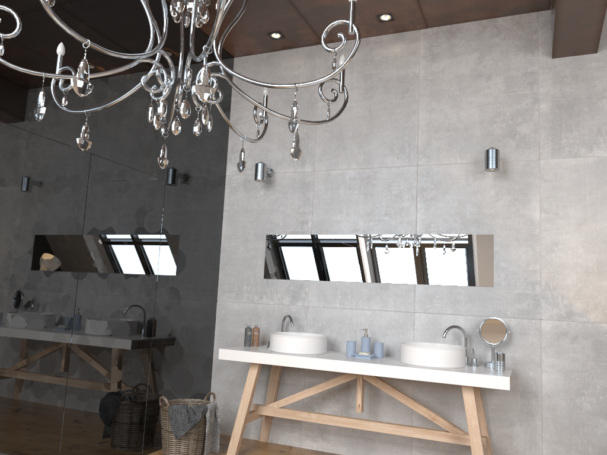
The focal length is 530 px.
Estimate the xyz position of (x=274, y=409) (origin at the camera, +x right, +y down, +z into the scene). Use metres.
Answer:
(-0.22, 1.38, 3.97)

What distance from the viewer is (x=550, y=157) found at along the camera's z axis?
3726mm

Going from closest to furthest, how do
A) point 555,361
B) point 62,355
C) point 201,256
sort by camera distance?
point 62,355
point 555,361
point 201,256

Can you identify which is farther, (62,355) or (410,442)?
(410,442)

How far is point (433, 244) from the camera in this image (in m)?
3.95

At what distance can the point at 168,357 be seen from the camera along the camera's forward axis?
399cm

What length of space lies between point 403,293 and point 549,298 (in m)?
1.00

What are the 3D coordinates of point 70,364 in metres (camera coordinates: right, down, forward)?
(-1.39, 0.82, 3.14)

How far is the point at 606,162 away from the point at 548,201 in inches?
17.7

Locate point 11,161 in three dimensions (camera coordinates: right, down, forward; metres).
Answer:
(-1.55, -0.35, 2.79)

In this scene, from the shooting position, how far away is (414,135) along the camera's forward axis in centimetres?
414

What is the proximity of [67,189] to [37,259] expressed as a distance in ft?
1.51

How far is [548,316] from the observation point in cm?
359

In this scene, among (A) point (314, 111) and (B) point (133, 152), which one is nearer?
(B) point (133, 152)

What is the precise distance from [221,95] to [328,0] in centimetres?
208

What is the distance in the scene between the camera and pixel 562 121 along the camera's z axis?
12.2ft

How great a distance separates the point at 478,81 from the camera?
13.1ft

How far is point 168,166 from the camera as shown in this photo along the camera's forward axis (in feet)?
13.1

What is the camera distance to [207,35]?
451cm

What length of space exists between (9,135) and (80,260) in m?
0.83

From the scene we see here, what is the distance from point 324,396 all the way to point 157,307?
146 cm

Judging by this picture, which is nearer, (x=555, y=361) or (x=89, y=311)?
(x=89, y=311)

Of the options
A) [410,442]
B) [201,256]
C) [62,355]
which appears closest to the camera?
[62,355]
